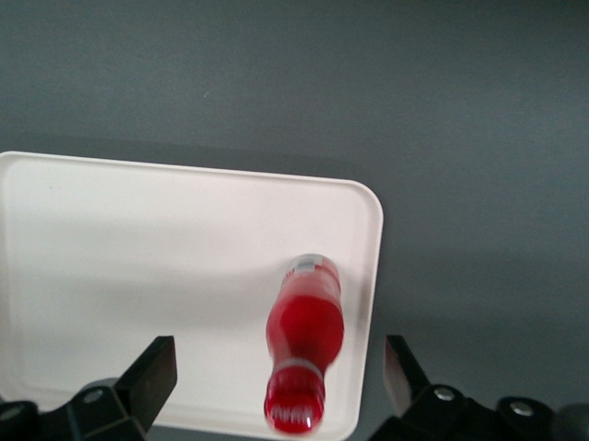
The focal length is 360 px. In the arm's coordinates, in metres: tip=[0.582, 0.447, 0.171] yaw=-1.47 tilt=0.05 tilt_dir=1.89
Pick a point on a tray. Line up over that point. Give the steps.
Tray: at (139, 277)
Going straight down, the gripper lands at: (298, 250)
Error right in the image ≈ -0.158 m
Error up in the image ≈ -0.025 m
Image right, in the arm's axes = (cos(yaw), sin(yaw)) = (cos(-1.47), sin(-1.47)) = (0.101, -0.995)
Image up, in the arm's axes = (-sin(yaw), cos(yaw)) = (0.995, 0.101)
Move = error right · image right + error up · image up = -0.158 · (0.101, -0.995) + (-0.025) · (0.995, 0.101) = (-0.041, 0.155) m
Goal = tip + move = (0.582, 0.447) + (-0.041, 0.155) = (0.541, 0.602) m
Distance to move = √((-0.041)² + 0.155²) = 0.160 m
Lined up before moving (within 0.02 m)? 0.160 ≥ 0.02, so no
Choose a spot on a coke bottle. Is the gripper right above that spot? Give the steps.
Coke bottle: at (304, 353)
Going straight down, the gripper lands at: (298, 250)
Error right in the image ≈ 0.010 m
Error up in the image ≈ -0.026 m
Image right, in the arm's axes = (cos(yaw), sin(yaw)) = (cos(-1.47), sin(-1.47)) = (0.101, -0.995)
Image up, in the arm's axes = (-sin(yaw), cos(yaw)) = (0.995, 0.101)
Move = error right · image right + error up · image up = 0.010 · (0.101, -0.995) + (-0.026) · (0.995, 0.101) = (-0.025, -0.013) m
Goal = tip + move = (0.582, 0.447) + (-0.025, -0.013) = (0.557, 0.434) m
Distance to move = √((-0.025)² + (-0.013)²) = 0.028 m
Lined up (within 0.02 m)? 0.028 ≥ 0.02, so no
